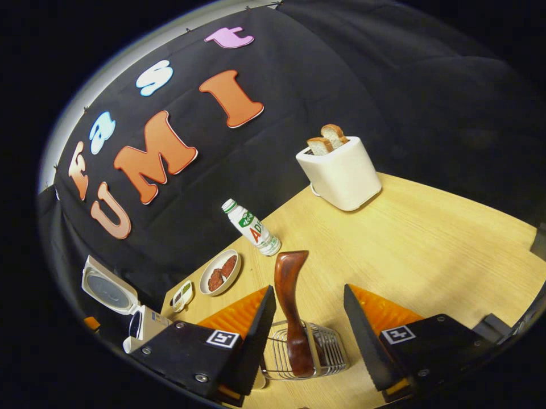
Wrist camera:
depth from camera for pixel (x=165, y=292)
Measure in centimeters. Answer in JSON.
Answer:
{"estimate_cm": 91.2}
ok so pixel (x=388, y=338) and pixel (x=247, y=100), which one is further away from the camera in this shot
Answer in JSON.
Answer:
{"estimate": "pixel (x=247, y=100)"}
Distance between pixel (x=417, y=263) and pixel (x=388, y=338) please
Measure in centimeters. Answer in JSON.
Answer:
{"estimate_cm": 21.2}
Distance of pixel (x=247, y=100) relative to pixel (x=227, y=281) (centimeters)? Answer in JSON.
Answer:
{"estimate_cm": 72.6}
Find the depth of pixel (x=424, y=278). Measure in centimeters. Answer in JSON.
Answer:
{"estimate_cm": 16.9}
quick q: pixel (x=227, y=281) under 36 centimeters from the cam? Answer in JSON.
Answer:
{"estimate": false}
